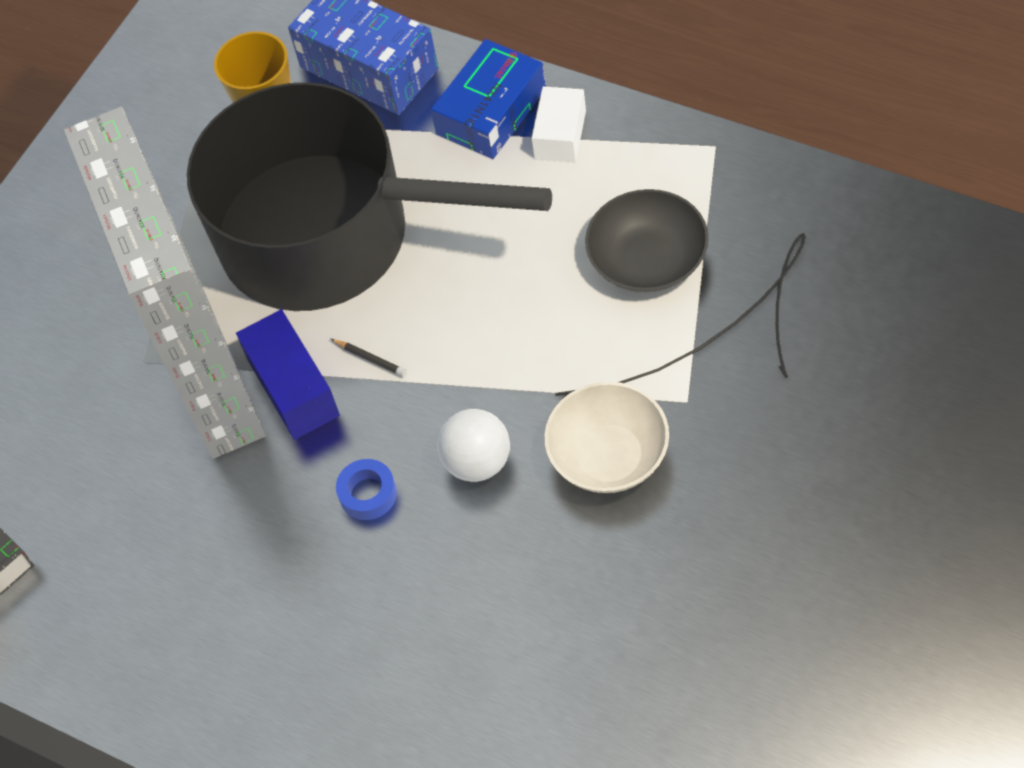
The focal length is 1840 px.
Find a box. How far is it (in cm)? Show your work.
Pixel: (488, 98)
Endpoints: (455, 142), (521, 54)
Span in the image = √((521 − 455)² + (142 − 54)²) = 110 px
True span ≈ 11.5 cm
Distance = focal length × true span / span in the image = 1840 × 11.5 / 110 = 192.4 cm
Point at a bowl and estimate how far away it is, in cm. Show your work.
Pixel: (606, 437)
Endpoints: (545, 437), (668, 437)
Span in the image = 668 − 545 = 123 px
True span ≈ 11.3 cm
Distance = focal length × true span / span in the image = 1840 × 11.3 / 123 = 169.0 cm
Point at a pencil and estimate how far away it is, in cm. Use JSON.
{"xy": [372, 358], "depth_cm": 177.9}
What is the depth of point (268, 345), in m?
1.747
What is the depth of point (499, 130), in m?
1.880
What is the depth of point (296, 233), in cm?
187.1
